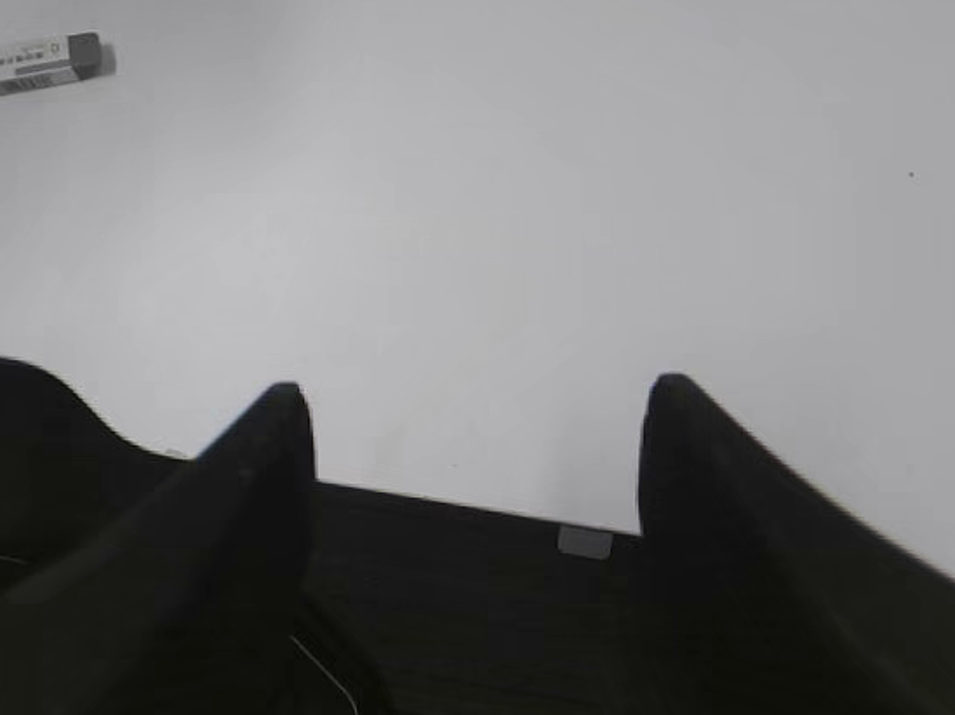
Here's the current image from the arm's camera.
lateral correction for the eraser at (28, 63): 17.1 centimeters to the left
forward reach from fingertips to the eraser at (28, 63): 24.0 centimeters
